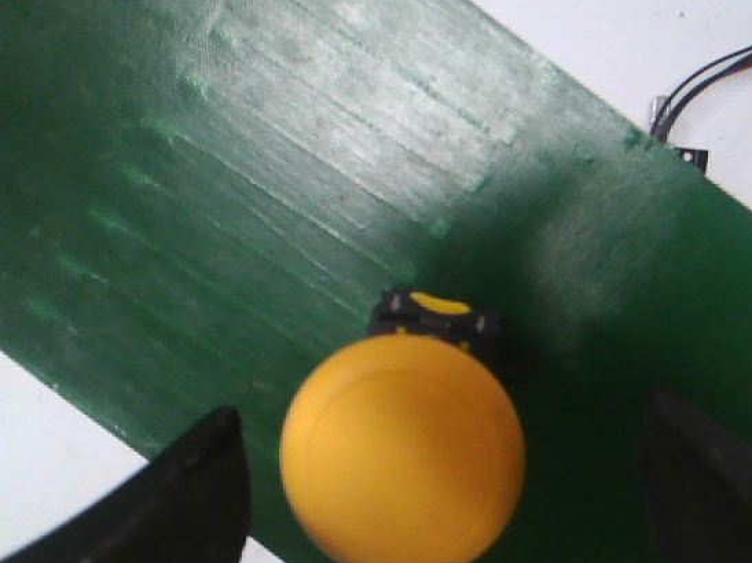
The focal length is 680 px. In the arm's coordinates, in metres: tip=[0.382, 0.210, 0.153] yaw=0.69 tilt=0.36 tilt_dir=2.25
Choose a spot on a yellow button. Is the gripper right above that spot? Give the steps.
Yellow button: pixel (404, 451)
Going straight down, the gripper lands at: (453, 452)
Error right in the picture: about -0.007 m
Error up in the picture: about 0.004 m
Picture right, in the arm's axes = (cos(yaw), sin(yaw)) = (cos(0.69), sin(0.69)) = (0.771, 0.637)
Picture up, in the arm's axes = (-sin(yaw), cos(yaw)) = (-0.637, 0.771)
Move = error right * picture right + error up * picture up = -0.007 * (0.771, 0.637) + 0.004 * (-0.637, 0.771) = (-0.008, -0.001) m
New position = tip + move = (0.382, 0.210) + (-0.008, -0.001) = (0.374, 0.209) m
Distance to move = sqrt((-0.008)^2 + (-0.001)^2) = 0.008 m
Lined up (within 0.02 m)? 0.008 < 0.02, so yes
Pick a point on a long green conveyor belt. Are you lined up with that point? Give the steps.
Long green conveyor belt: pixel (252, 142)
Going straight down, the gripper lands at: (453, 452)
Error right in the picture: about -0.050 m
Error up in the picture: about 0.066 m
Picture right, in the arm's axes = (cos(yaw), sin(yaw)) = (cos(0.69), sin(0.69)) = (0.771, 0.637)
Picture up, in the arm's axes = (-sin(yaw), cos(yaw)) = (-0.637, 0.771)
Move = error right * picture right + error up * picture up = -0.050 * (0.771, 0.637) + 0.066 * (-0.637, 0.771) = (-0.081, 0.019) m
New position = tip + move = (0.382, 0.210) + (-0.081, 0.019) = (0.301, 0.229) m
Distance to move = sqrt((-0.081)^2 + 0.019^2) = 0.083 m
Lined up (within 0.02 m)? 0.083 >= 0.02, so no
